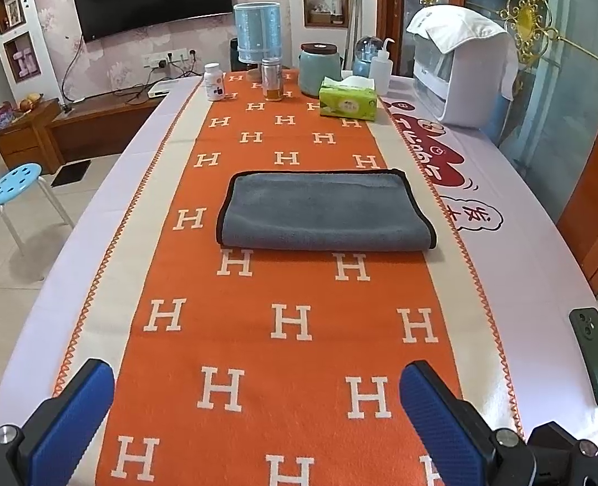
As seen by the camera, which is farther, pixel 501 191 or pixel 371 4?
pixel 371 4

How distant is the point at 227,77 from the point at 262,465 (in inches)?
41.99

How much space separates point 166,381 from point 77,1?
102.93 inches

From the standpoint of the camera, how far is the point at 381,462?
0.265 metres

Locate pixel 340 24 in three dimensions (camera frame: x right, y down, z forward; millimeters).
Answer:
(323, -1447, 1922)

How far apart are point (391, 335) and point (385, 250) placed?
0.127 meters

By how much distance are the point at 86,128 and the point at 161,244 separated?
212.7cm

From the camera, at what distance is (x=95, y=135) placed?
2006 millimetres

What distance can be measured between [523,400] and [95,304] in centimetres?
54.4

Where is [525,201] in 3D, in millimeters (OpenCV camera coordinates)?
(459, -90, 576)

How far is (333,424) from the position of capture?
29.3 centimetres

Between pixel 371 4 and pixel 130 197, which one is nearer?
pixel 130 197

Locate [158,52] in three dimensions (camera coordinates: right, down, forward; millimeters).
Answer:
(-938, -1376, 2010)

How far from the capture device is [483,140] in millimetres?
750

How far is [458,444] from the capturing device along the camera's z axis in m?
0.068

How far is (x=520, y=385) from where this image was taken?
0.316 meters

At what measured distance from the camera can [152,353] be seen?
33.9cm

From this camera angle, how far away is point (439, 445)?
0.077m

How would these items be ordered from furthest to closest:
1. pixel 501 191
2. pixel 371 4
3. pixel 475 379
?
pixel 371 4 → pixel 501 191 → pixel 475 379

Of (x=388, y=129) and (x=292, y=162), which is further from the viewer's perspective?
(x=388, y=129)

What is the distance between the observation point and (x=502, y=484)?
4.9cm

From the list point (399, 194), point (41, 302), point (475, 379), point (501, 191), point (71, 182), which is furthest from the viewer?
point (71, 182)

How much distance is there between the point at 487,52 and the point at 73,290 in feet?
3.070
